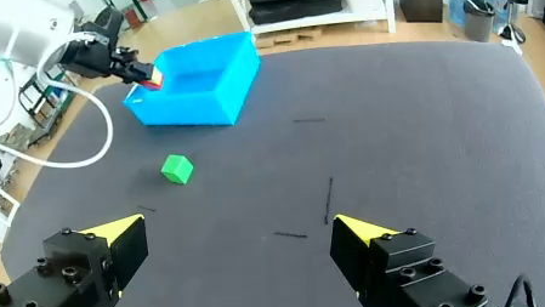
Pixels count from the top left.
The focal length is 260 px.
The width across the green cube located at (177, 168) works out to 4.5 cm.
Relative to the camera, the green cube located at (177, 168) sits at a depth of 35.2 cm.
